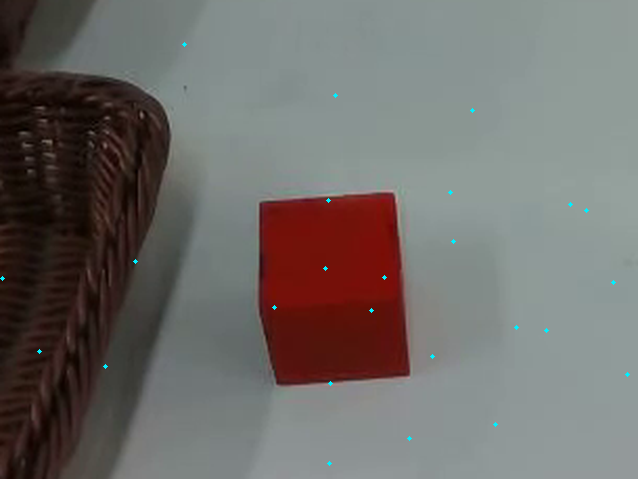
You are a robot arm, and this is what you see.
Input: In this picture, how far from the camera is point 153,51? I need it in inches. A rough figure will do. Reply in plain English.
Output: From the viewpoint of this photo, point 153,51 is 24 inches away.
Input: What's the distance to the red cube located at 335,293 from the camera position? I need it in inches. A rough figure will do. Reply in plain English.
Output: The estimated depth of the red cube located at 335,293 from the camera is 17 inches.
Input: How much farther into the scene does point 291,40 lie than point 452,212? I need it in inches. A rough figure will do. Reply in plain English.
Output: The depth of point 291,40 exceeds that of point 452,212 by 3 inches.
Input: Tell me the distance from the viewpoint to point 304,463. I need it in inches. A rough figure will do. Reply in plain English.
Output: By my estimate, point 304,463 is 18 inches from the camera.
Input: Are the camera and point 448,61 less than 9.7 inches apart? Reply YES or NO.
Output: NO
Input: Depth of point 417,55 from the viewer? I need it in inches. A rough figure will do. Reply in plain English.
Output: In this image, the depth of point 417,55 is roughly 23 inches.
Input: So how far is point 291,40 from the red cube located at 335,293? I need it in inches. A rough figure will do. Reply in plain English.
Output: The real-world distance between point 291,40 and the red cube located at 335,293 is approximately 8 inches.
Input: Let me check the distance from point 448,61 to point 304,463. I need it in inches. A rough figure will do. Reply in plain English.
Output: The real-world distance between point 448,61 and point 304,463 is approximately 8 inches.
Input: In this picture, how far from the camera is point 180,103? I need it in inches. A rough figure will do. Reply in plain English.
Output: Looking through the camera, point 180,103 is about 23 inches away.
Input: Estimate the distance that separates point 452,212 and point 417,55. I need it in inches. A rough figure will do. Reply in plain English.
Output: In the real scene, point 452,212 and point 417,55 are separated by 4 inches, point to point.
